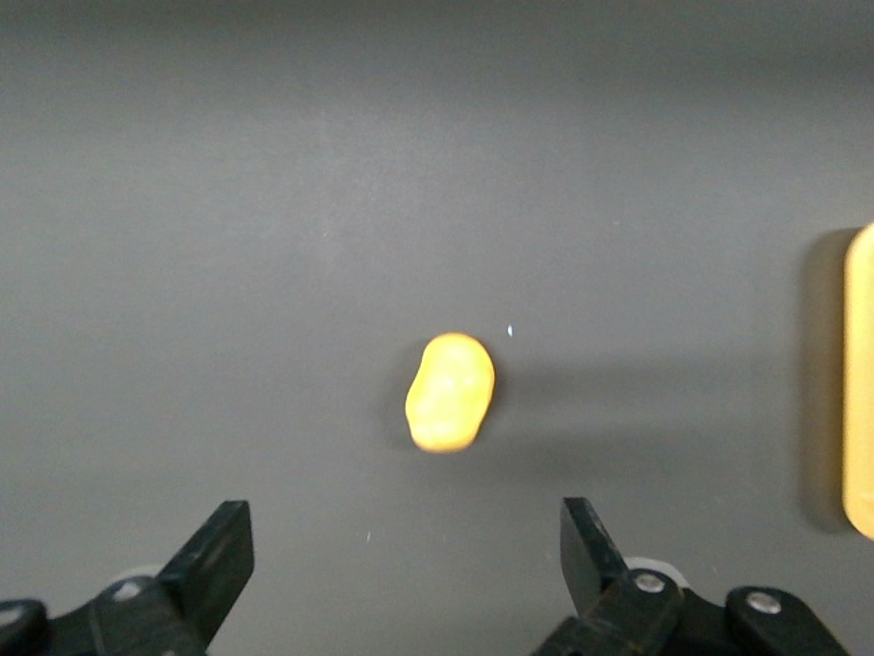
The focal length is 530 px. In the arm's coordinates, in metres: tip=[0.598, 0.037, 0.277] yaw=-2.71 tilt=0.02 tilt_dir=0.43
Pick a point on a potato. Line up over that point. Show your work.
Potato: at (449, 391)
Spot straight below the gripper: (433, 389)
Offset right in the image ≈ 0.013 m
Offset up in the image ≈ -0.001 m
Image right, in the arm's axes = (cos(yaw), sin(yaw)) = (cos(-2.71), sin(-2.71)) = (-0.908, -0.418)
Image up, in the arm's axes = (-sin(yaw), cos(yaw)) = (0.418, -0.908)
Move = offset right · image right + offset up · image up = 0.013 · (-0.908, -0.418) + (-0.001) · (0.418, -0.908) = (-0.012, -0.005) m
New position = tip + move = (0.598, 0.037) + (-0.012, -0.005) = (0.586, 0.032) m
Distance to move = √((-0.012)² + (-0.005)²) = 0.013 m
Lined up before the move (within 0.02 m)? 0.013 < 0.02, so yes
